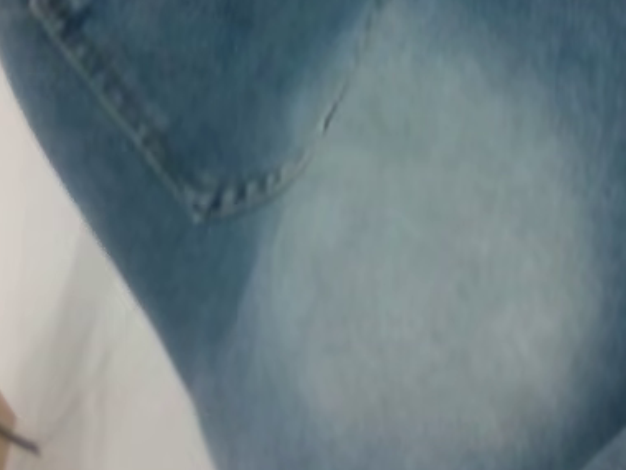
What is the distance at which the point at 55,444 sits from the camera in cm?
55.5

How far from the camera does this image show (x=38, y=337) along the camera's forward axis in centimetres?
59.0

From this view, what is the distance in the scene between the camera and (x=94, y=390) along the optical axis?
52.3 centimetres

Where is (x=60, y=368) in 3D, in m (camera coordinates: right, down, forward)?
(-0.139, 0.073, 0.561)

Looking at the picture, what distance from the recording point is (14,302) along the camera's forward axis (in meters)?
0.627

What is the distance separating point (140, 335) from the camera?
488 millimetres

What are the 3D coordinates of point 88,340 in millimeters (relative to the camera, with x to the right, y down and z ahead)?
(-118, 55, 535)

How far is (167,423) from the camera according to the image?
459 millimetres

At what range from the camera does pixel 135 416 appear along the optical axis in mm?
483

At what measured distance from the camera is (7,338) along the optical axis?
0.629 meters

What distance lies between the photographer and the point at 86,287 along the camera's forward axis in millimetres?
543

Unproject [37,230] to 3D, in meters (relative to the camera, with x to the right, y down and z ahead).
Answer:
(-0.165, -0.003, 0.608)
